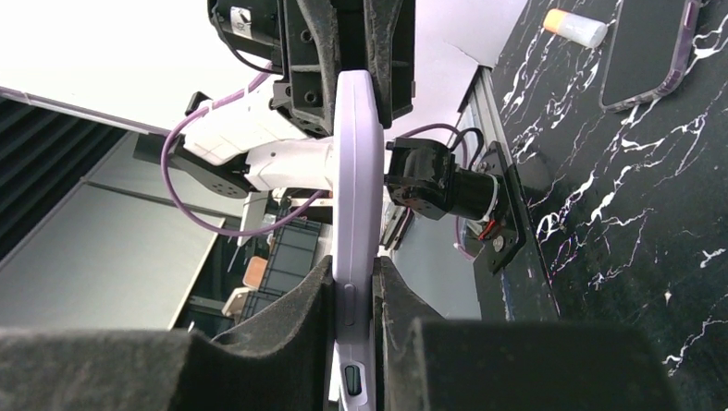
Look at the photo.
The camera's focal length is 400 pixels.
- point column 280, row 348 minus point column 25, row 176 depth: -2.706 meters
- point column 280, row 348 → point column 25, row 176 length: 3.547 meters
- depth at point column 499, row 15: 0.649 meters
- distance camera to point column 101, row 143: 3.352 meters
